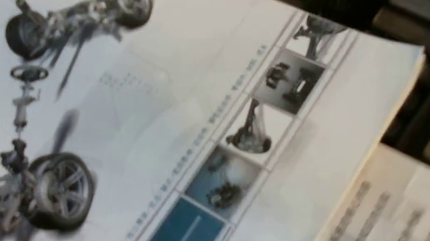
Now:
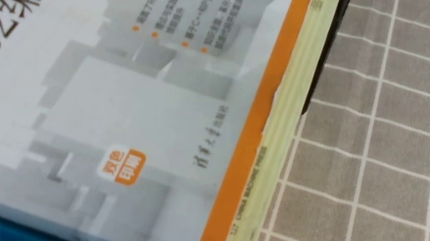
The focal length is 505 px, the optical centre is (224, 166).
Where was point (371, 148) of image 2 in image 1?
out of view
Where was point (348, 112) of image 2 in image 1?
out of view
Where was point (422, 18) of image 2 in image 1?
out of view
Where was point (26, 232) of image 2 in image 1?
out of view
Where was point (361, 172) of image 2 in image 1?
out of view
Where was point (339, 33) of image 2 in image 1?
out of view
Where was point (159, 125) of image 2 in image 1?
out of view
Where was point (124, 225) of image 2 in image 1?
out of view
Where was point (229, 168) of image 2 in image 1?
out of view
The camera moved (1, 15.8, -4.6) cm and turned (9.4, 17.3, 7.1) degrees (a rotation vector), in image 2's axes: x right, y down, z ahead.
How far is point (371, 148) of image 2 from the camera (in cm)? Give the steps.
In image 1: out of view, so can't triangulate
Depth by eye ≈ 36.3 cm
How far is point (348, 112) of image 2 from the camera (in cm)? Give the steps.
In image 1: out of view, so can't triangulate
Depth by eye ≈ 37.9 cm
